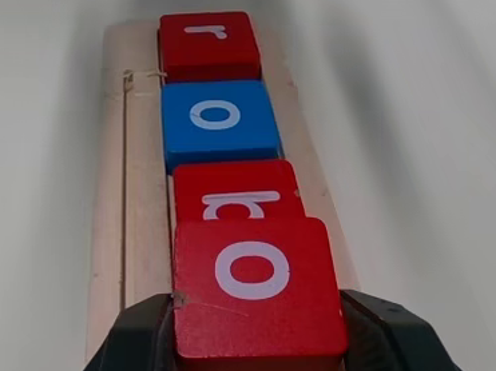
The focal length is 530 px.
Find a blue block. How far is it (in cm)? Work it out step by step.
Location: (214, 120)
Endpoints: (163, 129), (273, 113)
Span in pixels = √((273 - 163)² + (129 - 113)²) = 111 px
Physical span ≈ 2.9 cm
Depth = focal length × physical span / span in pixels = 530 × 2.9 / 111 = 13.8 cm
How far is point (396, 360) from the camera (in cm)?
7.1
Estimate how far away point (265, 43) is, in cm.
18.3
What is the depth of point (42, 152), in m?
0.163
